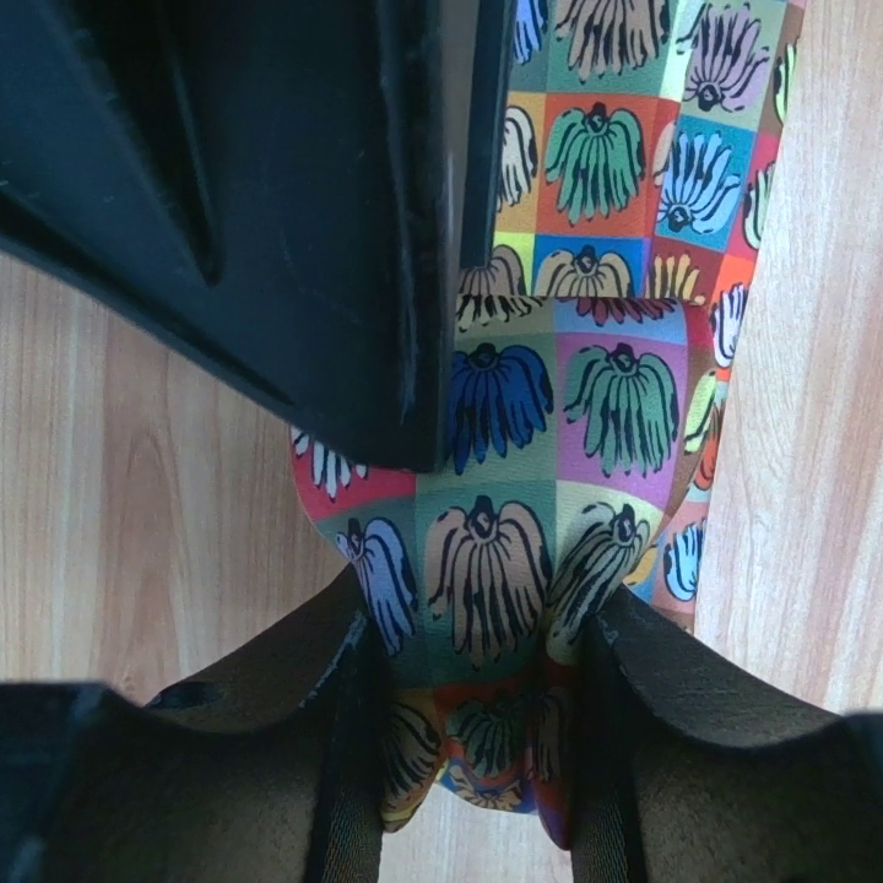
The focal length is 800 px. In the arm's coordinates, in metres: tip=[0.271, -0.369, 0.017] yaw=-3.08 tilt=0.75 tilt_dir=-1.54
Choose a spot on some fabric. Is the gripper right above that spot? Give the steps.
Fabric: at (493, 543)
Where the gripper would land: (481, 550)
Offset right in the picture ≈ 0.000 m
Offset up in the picture ≈ 0.013 m
Picture right, in the arm's axes = (cos(yaw), sin(yaw)) = (cos(-3.08), sin(-3.08)) = (-0.998, -0.062)
Picture up, in the arm's axes = (-sin(yaw), cos(yaw)) = (0.062, -0.998)
Move = offset right × picture right + offset up × picture up = 0.000 × (-0.998, -0.062) + 0.013 × (0.062, -0.998) = (0.001, -0.013) m
Goal = tip + move = (0.271, -0.369) + (0.001, -0.013) = (0.272, -0.382) m
Distance to move = √(0.001² + (-0.013)²) = 0.013 m
Lined up (within 0.02 m)? 0.013 < 0.02, so yes
